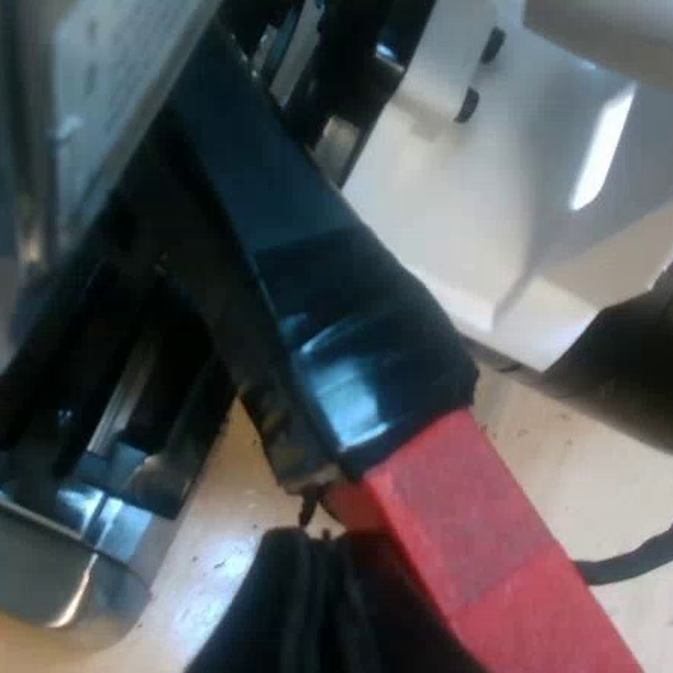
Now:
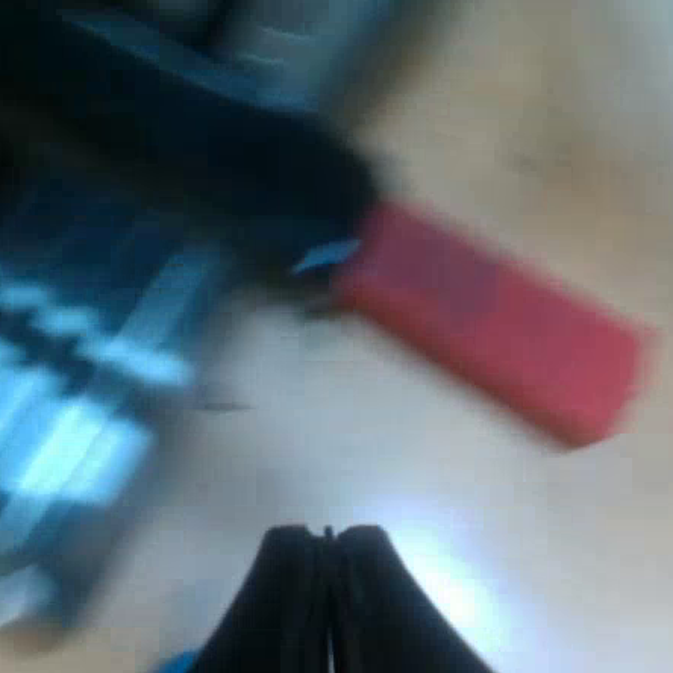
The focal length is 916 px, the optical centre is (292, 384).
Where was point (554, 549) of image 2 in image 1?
[551, 473]
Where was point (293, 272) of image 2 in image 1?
moved
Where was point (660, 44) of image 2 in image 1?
out of view
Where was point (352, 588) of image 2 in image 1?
on the gripper
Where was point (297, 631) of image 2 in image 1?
on the gripper
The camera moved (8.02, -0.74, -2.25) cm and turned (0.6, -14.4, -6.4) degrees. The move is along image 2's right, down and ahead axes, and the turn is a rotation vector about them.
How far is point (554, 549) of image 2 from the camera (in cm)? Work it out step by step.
Match in image 1: (551, 473)
Lens distortion: small
Corrected for the turn = (551, 473) rotated by (-0.6, 14.4, 6.4) degrees = (811, 539)
Disparity in x = 811 - 554 = 257 px
Pixels from centre = 811 - 292 = 519 px
Depth = (focal length × move right - pixels from centre × move ahead) / disparity = (916 × 8.02 - 519 × (-2.25)) / 257 = (7346.32 - (-1167.75)) / 257 = 8514.07 / 257 = 33.1 cm
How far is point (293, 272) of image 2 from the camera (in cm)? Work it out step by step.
Match in image 1: it moved, so can't triangulate
Estimated depth ≈ 15.7 cm
